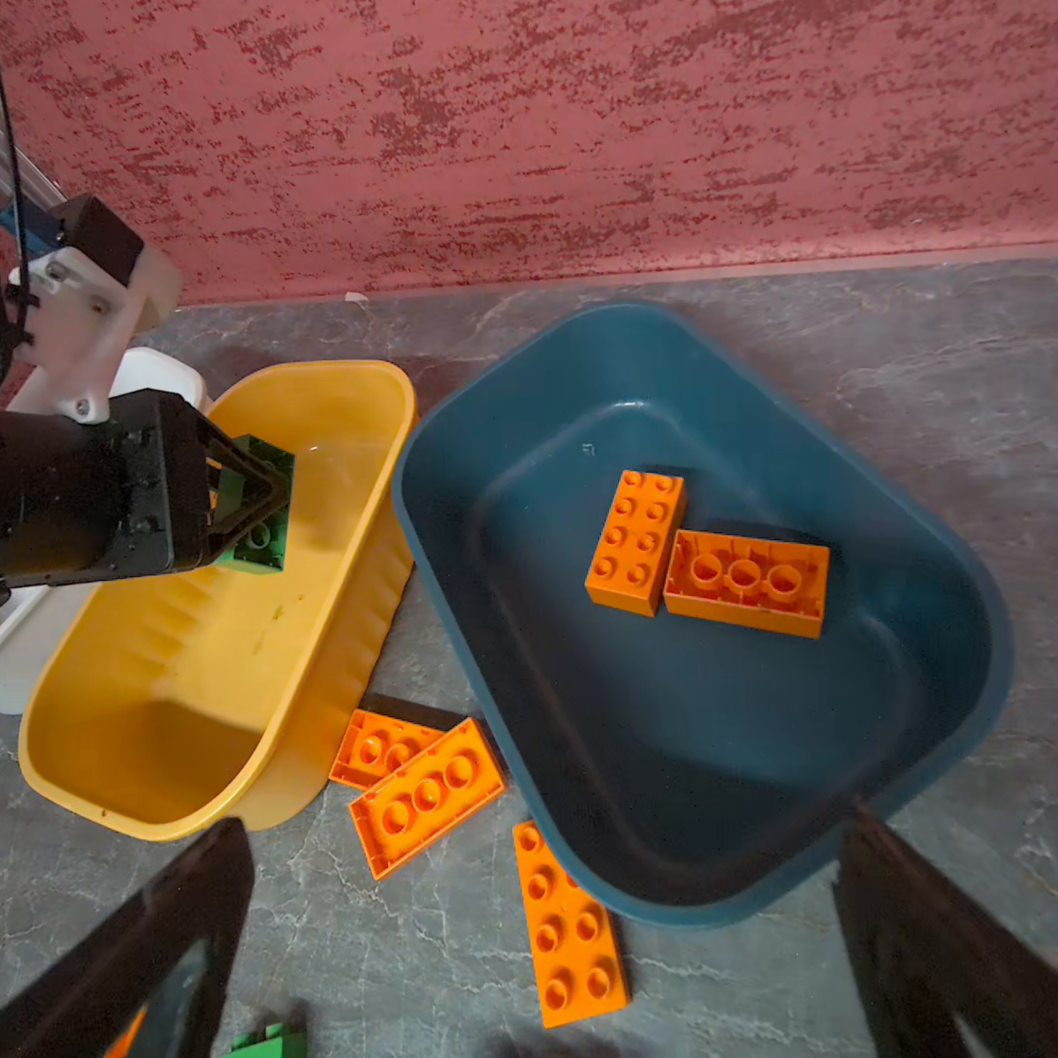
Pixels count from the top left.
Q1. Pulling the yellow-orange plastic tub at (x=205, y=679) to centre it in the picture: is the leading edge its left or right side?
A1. right

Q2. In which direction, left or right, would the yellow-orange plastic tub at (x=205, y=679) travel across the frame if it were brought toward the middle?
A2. right

